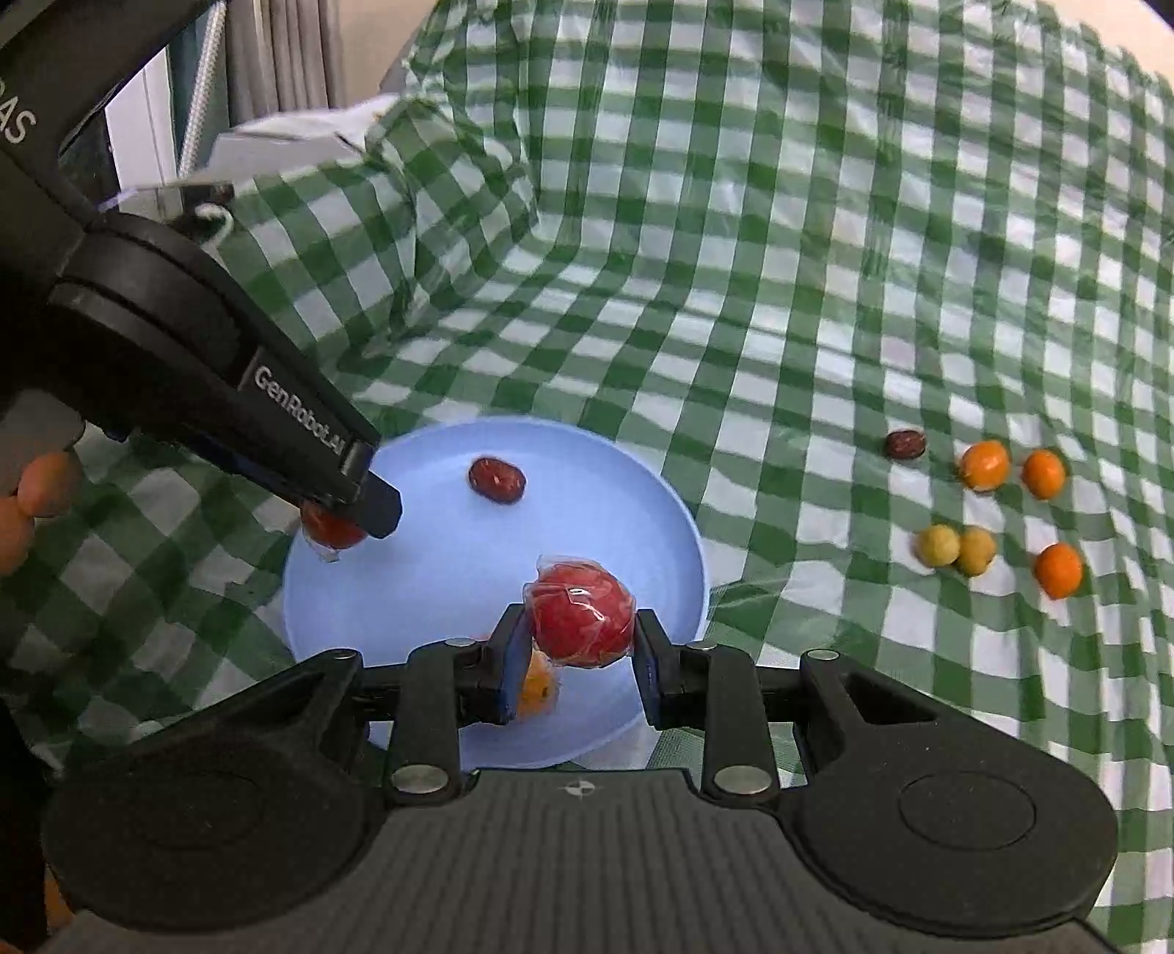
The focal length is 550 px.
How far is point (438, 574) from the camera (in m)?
0.260
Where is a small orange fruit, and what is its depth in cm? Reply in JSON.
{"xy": [984, 465], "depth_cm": 30.2}
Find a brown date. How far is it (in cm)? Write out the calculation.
Position in the image: (495, 478)
Opposite edges: (469, 468), (523, 492)
Size in the image = sqrt((523 - 469)^2 + (492 - 468)^2) = 59 px
Actual size ≈ 3.3 cm
Depth = focal length * actual size / size in the image = 550 * 3.3 / 59 = 30.8 cm
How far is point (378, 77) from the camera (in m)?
0.710
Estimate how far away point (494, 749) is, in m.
0.193
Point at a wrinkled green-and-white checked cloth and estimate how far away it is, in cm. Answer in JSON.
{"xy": [739, 240], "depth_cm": 45.7}
